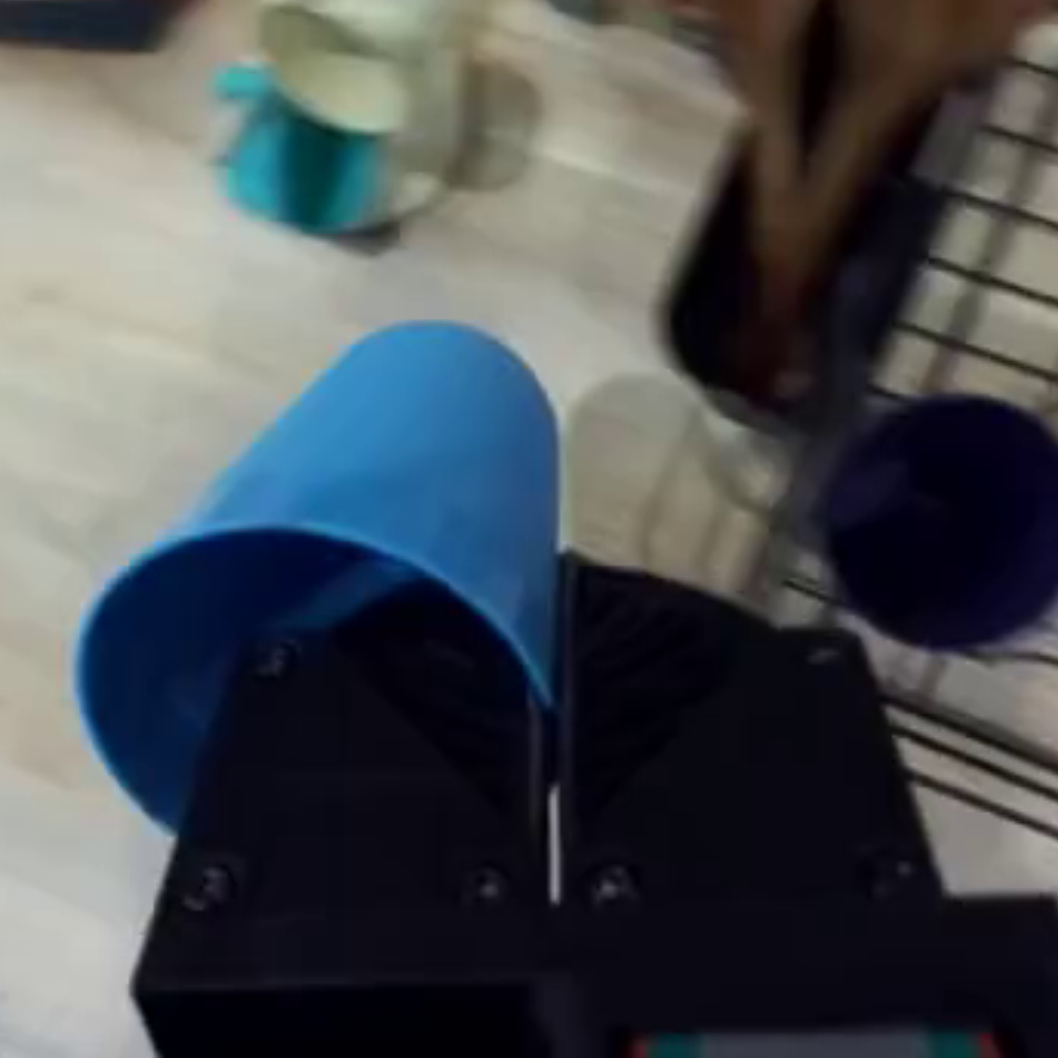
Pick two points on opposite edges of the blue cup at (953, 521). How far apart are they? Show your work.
True span ~ 7.6 cm
Endpoints: (953, 398), (953, 647)
Span in pixels = 647 - 398 = 249 px
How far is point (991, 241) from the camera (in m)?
0.447
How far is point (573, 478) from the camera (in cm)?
46.4
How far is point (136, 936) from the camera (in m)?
0.479
